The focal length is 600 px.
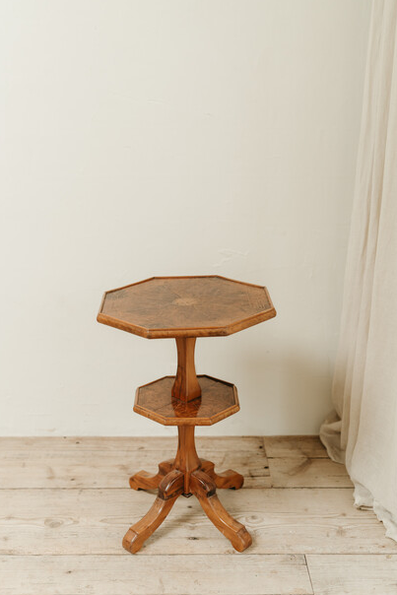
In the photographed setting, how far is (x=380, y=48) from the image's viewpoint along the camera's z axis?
75.7 inches

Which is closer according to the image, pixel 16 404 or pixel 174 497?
pixel 174 497

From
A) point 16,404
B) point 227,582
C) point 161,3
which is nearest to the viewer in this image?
point 227,582

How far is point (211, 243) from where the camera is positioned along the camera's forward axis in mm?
2292

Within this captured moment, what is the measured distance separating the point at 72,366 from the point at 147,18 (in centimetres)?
134

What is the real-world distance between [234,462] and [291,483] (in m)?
0.24

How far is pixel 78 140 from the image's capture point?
2.20 metres

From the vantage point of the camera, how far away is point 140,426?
249 centimetres

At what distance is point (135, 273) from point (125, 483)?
0.78m

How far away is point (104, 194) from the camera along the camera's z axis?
2.25 metres

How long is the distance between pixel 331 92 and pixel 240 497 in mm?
1473

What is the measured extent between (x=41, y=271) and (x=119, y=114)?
2.18 ft

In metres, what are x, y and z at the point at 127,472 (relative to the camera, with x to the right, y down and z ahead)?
(-0.27, 0.66, 2.26)

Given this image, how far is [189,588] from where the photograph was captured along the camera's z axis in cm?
171

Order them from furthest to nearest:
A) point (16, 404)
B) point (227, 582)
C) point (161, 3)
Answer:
point (16, 404), point (161, 3), point (227, 582)

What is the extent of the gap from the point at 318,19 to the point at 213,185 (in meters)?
0.67

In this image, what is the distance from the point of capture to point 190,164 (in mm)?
2216

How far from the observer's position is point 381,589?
170cm

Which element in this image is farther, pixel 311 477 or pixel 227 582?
pixel 311 477

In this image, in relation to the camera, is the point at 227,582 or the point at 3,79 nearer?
the point at 227,582

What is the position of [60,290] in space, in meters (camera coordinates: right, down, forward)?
(-0.54, -0.03, 2.35)

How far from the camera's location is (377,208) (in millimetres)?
1990

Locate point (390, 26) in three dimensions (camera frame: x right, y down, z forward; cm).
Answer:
(59, -84, 186)
